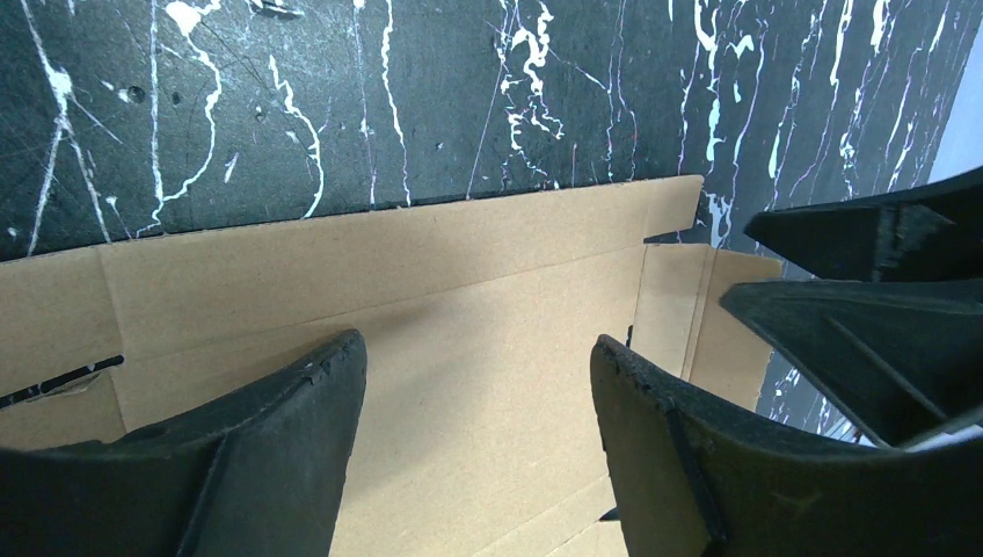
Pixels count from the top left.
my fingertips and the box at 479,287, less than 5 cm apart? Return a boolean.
True
